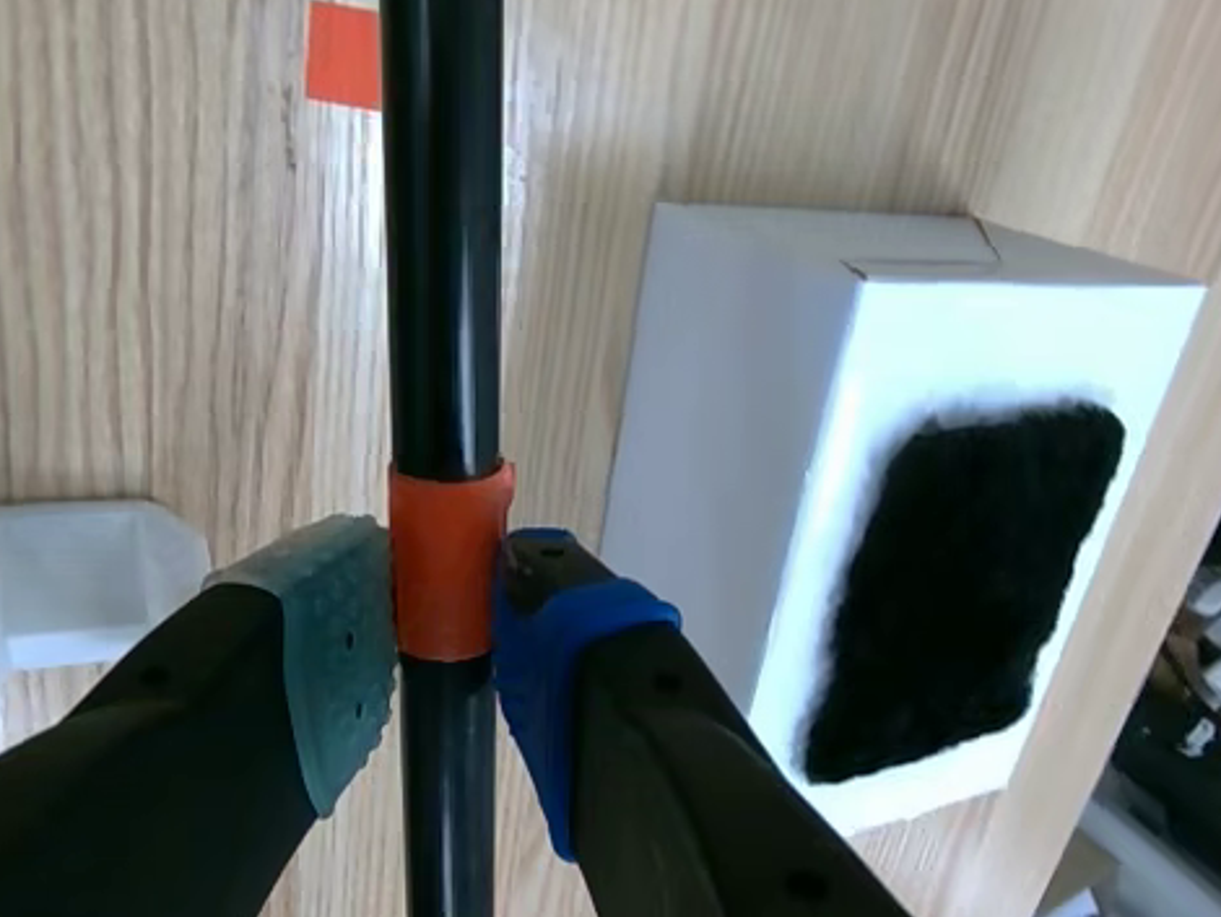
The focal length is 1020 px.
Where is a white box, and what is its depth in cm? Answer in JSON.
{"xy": [801, 336], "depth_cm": 20.3}
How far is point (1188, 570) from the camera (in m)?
0.438
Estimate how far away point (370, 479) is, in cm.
25.5
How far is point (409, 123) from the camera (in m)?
0.096
